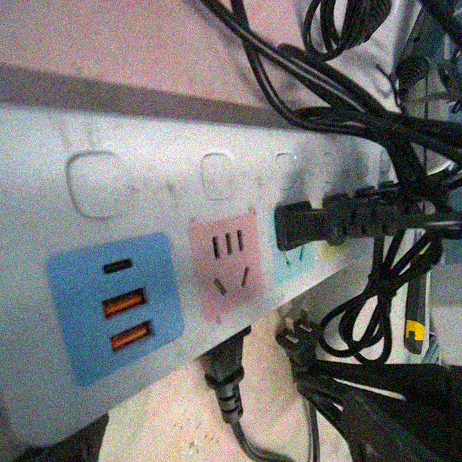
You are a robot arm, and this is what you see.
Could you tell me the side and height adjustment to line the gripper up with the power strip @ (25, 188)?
4.8cm left; 7.2cm up.
